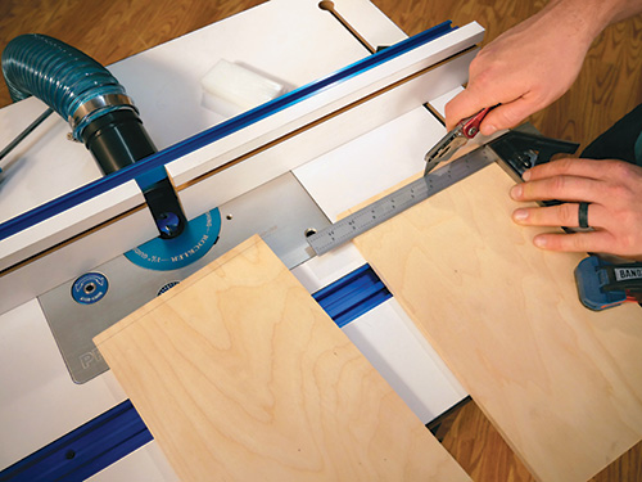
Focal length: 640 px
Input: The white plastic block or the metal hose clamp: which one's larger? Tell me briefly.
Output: The white plastic block is larger.
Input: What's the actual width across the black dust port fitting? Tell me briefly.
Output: Probably around 6.1 centimeters.
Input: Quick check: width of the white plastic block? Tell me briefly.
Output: About 5.8 centimeters, judging by the image.
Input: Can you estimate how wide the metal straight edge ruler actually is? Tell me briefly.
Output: The metal straight edge ruler: about 2.2 centimeters.
